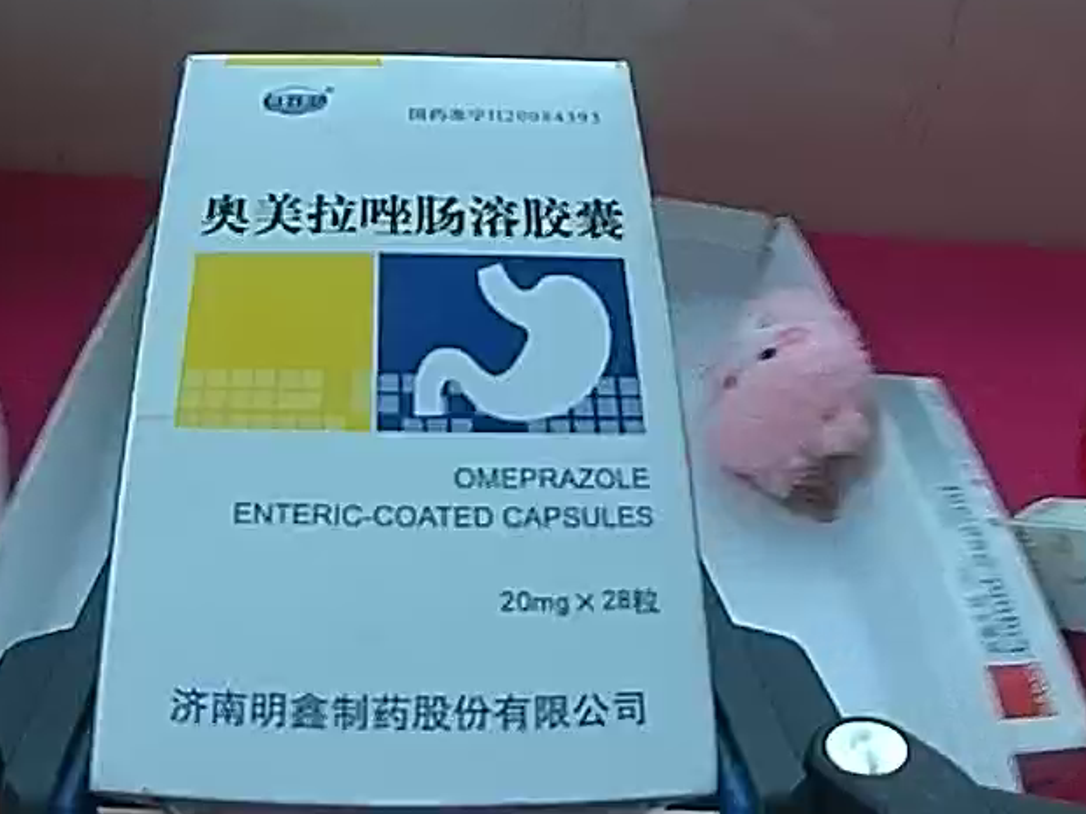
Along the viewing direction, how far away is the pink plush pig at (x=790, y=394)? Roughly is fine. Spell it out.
Thirty-two centimetres
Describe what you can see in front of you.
A mostly white medicine carton with Chinese and English print stands up close between dark gripper fingers. Behind it, a fuzzy pink toy lies in an open white box or tray on a bright pink-red surface. A plain wall is at the back, and part of another pale item shows at the right edge.
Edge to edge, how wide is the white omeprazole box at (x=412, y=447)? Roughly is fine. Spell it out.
Five centimetres
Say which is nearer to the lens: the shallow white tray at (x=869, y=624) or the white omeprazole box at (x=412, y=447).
The white omeprazole box
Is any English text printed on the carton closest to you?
Yes, there is.
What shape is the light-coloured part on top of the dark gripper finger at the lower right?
Round, like a disc.
